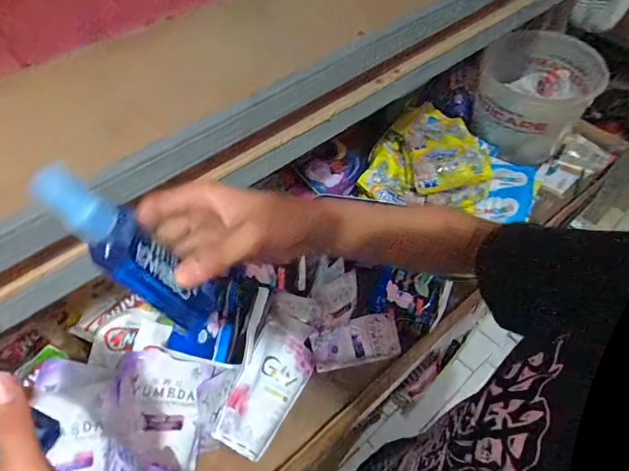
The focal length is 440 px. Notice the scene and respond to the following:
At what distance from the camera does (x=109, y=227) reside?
0.247 m

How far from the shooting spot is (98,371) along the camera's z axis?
63.7cm

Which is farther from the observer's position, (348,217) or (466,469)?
(348,217)

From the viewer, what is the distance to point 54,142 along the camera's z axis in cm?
54.5

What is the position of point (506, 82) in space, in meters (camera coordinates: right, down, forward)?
(0.488, -0.389, 1.115)

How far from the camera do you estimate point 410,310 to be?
76.4 cm

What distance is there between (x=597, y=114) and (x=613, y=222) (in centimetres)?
50.0

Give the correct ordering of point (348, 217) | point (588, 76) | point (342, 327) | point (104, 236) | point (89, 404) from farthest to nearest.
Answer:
point (588, 76), point (342, 327), point (89, 404), point (348, 217), point (104, 236)

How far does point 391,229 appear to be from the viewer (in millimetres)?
420

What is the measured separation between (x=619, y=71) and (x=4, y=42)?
1.930 metres

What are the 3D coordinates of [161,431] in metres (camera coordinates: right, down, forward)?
(-0.221, 0.284, 0.633)

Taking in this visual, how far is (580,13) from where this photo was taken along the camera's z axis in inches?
47.23

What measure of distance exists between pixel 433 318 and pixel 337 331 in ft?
0.562

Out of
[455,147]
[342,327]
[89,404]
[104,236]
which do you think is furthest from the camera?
[455,147]

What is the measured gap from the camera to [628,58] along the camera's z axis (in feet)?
5.276

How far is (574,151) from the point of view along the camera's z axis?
3.564 feet

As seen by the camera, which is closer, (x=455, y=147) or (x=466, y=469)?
(x=466, y=469)

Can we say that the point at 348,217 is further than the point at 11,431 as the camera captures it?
Yes

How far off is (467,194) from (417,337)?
0.282 metres

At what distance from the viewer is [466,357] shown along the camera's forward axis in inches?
55.80

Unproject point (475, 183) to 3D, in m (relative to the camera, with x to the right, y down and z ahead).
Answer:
(0.301, -0.097, 0.819)

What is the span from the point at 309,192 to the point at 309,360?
0.351 m

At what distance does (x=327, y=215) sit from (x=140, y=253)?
16.4 centimetres
